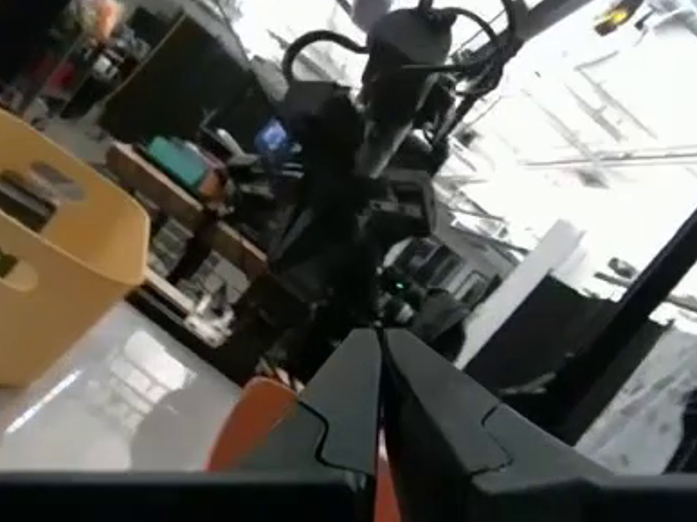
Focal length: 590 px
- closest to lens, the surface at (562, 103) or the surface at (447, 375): surface at (447, 375)
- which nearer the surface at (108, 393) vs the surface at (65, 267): surface at (65, 267)
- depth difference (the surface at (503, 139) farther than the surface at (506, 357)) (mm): 807
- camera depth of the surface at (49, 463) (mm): 382
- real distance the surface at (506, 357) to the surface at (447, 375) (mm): 3935
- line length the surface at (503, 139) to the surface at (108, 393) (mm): 4505
